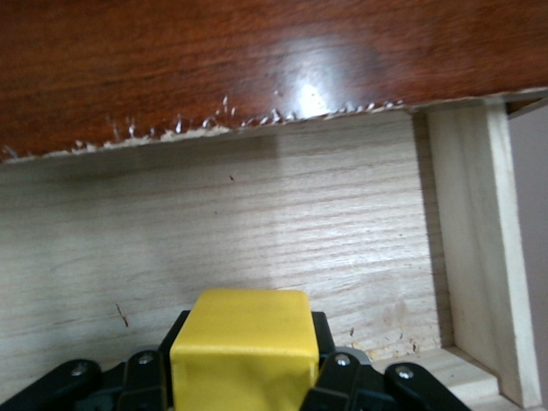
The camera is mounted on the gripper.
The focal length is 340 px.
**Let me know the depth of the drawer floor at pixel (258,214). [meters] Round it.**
approximately 0.20 meters

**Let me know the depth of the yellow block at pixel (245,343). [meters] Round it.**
approximately 0.11 meters

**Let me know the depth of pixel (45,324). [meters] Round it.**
approximately 0.19 meters

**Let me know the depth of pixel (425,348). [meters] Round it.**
approximately 0.21 meters

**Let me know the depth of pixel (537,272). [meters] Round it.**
approximately 0.25 meters

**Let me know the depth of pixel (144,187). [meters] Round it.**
approximately 0.19 meters

